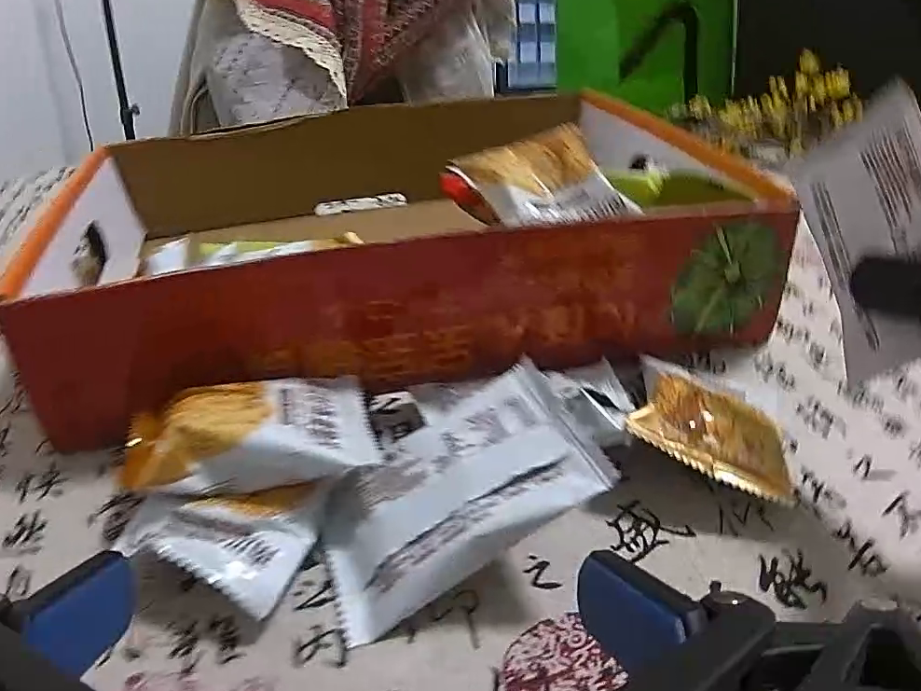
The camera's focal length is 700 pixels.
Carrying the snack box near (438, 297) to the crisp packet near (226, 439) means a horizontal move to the left in the frame.
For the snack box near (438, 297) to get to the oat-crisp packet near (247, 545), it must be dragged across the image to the left.
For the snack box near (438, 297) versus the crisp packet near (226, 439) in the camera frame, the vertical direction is up.
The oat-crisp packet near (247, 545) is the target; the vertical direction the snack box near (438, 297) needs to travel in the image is down.
